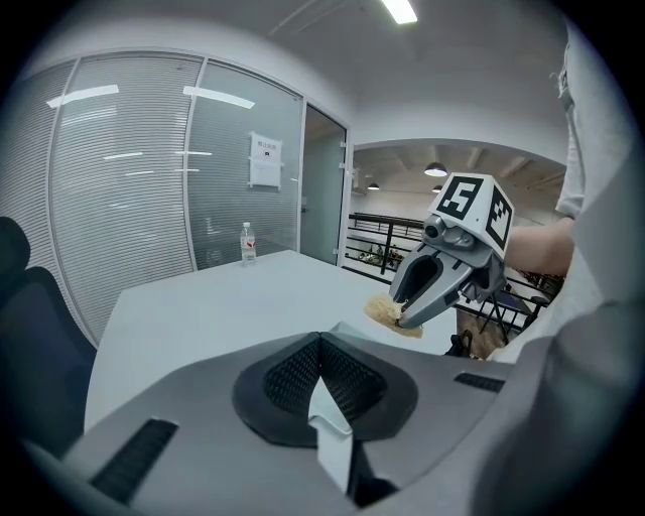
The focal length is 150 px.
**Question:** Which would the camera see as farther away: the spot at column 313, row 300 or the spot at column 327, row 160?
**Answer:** The spot at column 327, row 160.

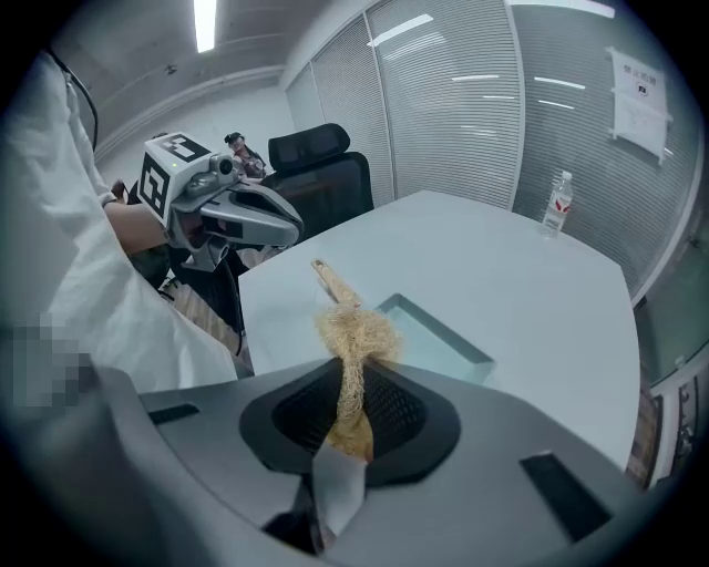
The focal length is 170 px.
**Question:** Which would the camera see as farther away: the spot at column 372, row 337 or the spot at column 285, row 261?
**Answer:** The spot at column 285, row 261.

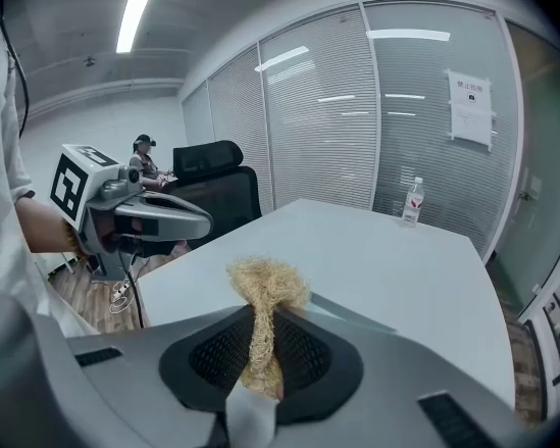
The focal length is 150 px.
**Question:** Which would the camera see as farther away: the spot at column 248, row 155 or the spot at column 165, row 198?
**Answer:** The spot at column 248, row 155.

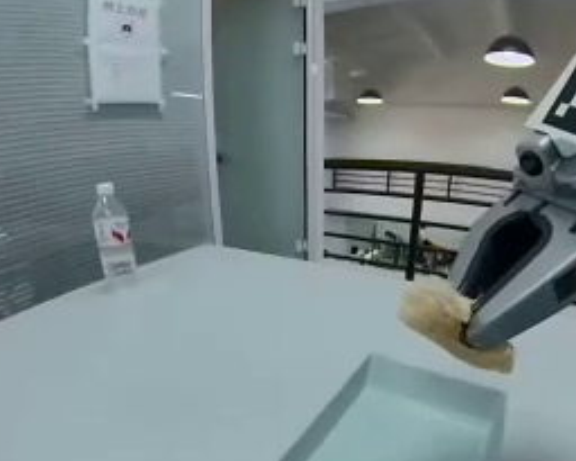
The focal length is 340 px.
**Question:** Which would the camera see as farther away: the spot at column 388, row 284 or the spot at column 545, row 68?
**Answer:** The spot at column 545, row 68.

